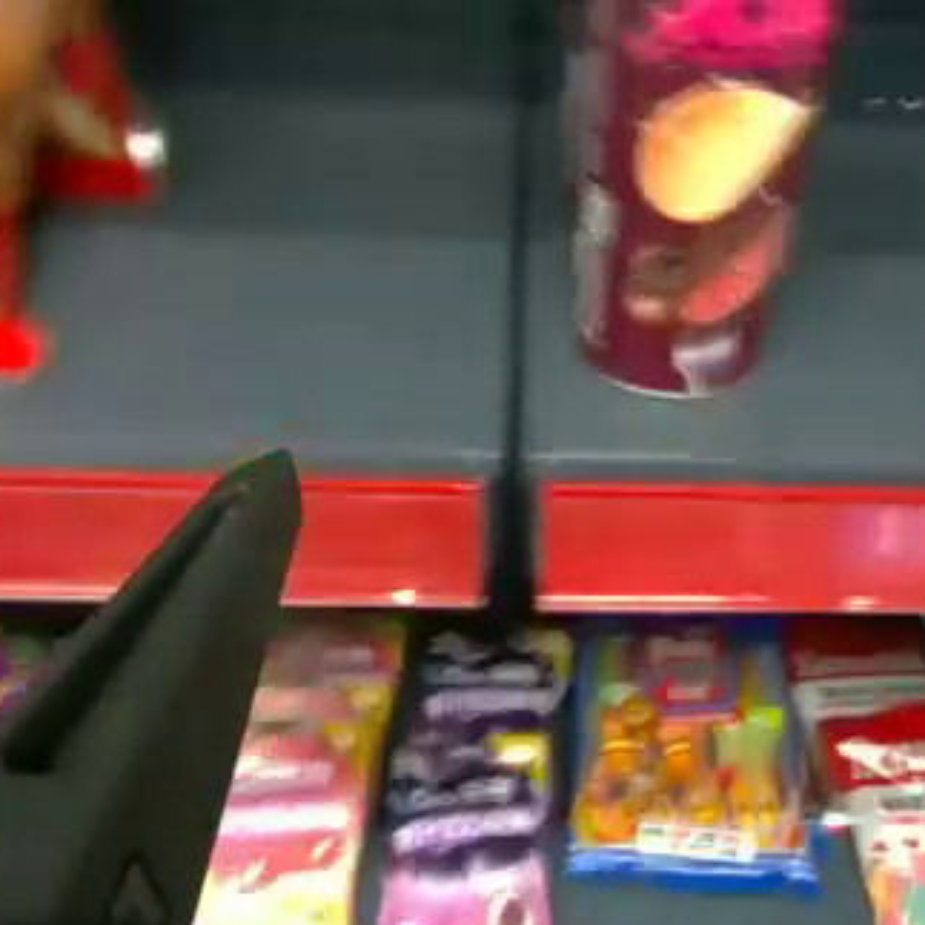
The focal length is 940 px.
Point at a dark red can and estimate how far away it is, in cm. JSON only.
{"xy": [703, 70], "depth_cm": 24.5}
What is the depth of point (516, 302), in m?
0.354
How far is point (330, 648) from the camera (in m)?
0.712
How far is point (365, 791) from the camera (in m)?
0.625
